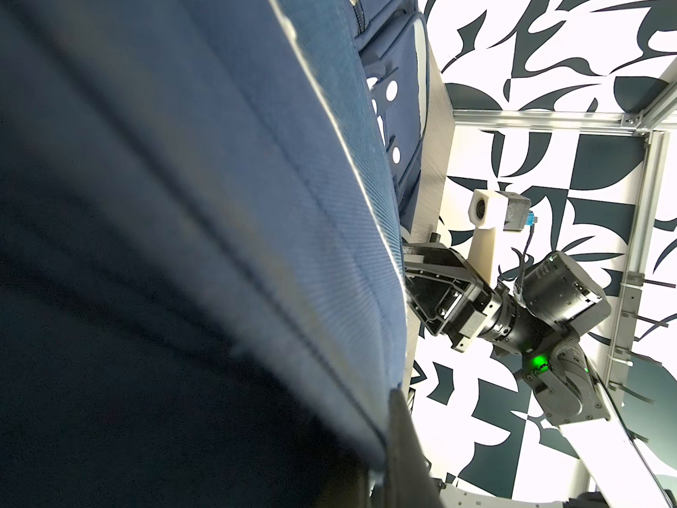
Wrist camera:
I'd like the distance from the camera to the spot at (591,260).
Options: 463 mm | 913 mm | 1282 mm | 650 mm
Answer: 650 mm
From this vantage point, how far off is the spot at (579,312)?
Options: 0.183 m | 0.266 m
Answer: 0.266 m
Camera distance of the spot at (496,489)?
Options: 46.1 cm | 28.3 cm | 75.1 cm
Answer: 75.1 cm
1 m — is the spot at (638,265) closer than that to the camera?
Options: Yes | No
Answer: Yes
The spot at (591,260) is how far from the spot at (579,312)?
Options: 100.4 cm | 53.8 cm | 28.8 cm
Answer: 53.8 cm
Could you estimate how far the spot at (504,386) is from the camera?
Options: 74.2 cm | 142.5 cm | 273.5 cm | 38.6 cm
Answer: 74.2 cm
